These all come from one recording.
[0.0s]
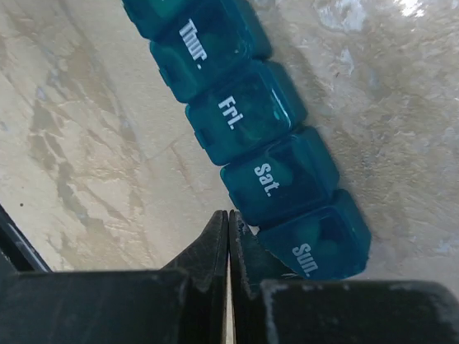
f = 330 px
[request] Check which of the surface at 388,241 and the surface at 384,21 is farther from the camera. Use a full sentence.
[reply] Of the surface at 388,241 and the surface at 384,21, the one sitting further away is the surface at 388,241.
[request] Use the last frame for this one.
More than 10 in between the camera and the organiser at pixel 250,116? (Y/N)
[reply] N
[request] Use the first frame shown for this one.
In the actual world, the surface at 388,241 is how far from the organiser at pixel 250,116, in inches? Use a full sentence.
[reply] The vector from the surface at 388,241 to the organiser at pixel 250,116 has a length of 3.1 in.
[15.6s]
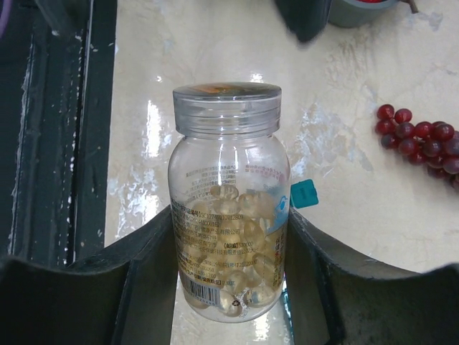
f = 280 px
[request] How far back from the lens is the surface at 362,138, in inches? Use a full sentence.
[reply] From the viewpoint of this photo, the surface at 362,138 is 14.7 in away.
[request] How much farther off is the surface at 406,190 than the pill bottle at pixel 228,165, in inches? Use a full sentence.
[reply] The surface at 406,190 is more remote from the camera than the pill bottle at pixel 228,165 by 10.6 in.
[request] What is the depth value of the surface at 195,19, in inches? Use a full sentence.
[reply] The image puts the surface at 195,19 at a depth of 15.2 in.
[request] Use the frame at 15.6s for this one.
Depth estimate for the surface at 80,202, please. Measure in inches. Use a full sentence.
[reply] The surface at 80,202 lies at roughly 13.4 in from the camera.
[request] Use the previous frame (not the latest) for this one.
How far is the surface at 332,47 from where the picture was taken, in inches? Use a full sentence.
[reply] Along the camera's viewing axis, the surface at 332,47 is 4.8 in out.
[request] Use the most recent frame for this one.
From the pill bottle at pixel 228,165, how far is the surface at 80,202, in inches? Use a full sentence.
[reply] The actual distance between the pill bottle at pixel 228,165 and the surface at 80,202 is close to 12.2 in.
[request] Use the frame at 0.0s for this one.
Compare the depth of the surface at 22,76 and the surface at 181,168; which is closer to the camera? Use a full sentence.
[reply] Out of the surface at 22,76 and the surface at 181,168, closest to the camera is the surface at 181,168.
